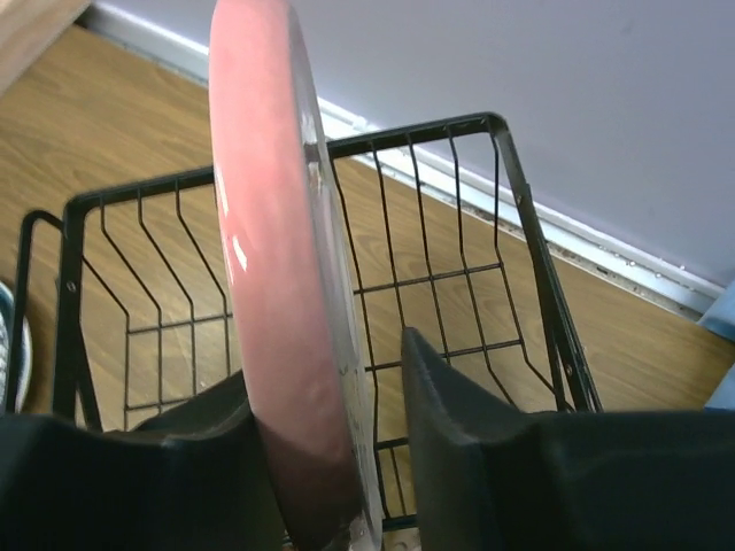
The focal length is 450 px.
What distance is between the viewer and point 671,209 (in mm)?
305

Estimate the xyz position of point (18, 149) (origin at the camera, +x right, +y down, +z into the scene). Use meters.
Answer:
(-0.360, -0.131, 0.456)

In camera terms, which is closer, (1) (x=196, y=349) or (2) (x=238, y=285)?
(2) (x=238, y=285)

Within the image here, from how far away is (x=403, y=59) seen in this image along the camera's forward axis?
32.8cm

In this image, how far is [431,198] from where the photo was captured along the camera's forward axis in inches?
15.18

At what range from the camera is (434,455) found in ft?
0.22

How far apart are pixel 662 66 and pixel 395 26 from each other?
16.6cm

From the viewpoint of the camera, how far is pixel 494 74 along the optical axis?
0.29 meters

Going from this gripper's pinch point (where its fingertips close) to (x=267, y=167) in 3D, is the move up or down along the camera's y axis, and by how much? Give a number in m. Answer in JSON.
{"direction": "up", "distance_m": 0.040}

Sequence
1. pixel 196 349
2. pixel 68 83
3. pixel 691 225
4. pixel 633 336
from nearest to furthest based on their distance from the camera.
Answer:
pixel 691 225 < pixel 633 336 < pixel 196 349 < pixel 68 83

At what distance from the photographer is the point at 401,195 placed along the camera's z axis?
1.278 feet

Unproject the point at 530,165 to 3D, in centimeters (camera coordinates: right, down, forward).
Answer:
(12.3, -8.7, 34.7)

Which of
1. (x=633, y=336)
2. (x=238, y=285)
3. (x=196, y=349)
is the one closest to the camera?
(x=238, y=285)

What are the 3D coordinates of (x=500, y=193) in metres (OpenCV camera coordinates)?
(0.107, -0.070, 0.372)

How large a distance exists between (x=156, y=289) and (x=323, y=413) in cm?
35.4

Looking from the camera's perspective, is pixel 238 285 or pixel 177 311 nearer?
pixel 238 285

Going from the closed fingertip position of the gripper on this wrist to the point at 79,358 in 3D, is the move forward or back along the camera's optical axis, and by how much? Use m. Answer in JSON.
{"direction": "forward", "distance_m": 0.105}

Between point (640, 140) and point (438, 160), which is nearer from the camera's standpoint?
point (640, 140)

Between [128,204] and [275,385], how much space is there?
409 mm

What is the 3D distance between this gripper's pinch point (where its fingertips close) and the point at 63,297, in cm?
19.8

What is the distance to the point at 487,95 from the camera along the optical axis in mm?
313

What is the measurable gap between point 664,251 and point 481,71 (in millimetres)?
198

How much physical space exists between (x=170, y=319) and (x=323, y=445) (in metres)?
0.34

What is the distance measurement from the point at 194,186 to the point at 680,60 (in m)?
0.27

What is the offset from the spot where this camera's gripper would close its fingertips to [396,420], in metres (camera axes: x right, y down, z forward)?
(0.025, 0.086, 0.183)

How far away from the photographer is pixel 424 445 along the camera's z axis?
8.1 cm

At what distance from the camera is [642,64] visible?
233 mm
